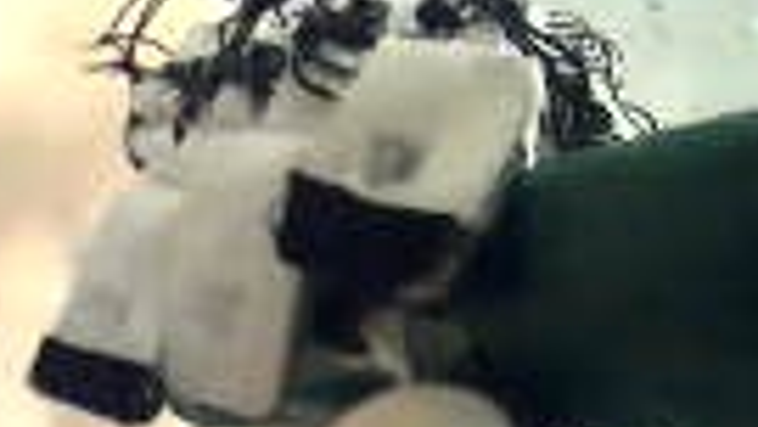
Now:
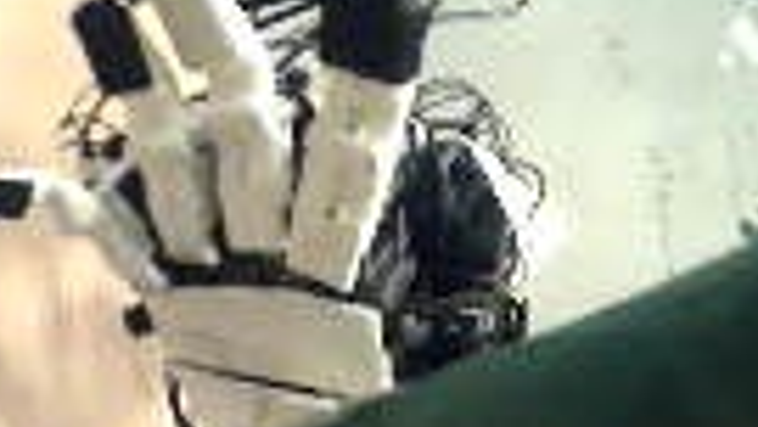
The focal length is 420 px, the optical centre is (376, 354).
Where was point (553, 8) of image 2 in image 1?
out of view
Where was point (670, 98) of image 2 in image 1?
[713, 59]
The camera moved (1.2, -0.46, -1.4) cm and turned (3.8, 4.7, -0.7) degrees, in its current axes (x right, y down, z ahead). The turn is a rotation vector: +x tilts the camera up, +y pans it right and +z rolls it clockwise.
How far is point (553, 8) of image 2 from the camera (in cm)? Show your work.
Same point in image 1: out of view, so can't triangulate
Depth by eye ≈ 80.1 cm
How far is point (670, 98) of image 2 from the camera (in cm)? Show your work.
Same point in image 1: (713, 59)
Lens distortion: too large to triangulate
Depth by eye ≈ 75.1 cm
